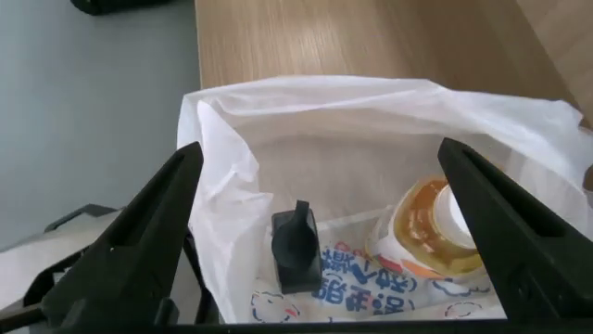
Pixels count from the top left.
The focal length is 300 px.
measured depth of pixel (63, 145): 118.9cm
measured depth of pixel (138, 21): 134.7cm
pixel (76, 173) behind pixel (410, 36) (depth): 78.7cm
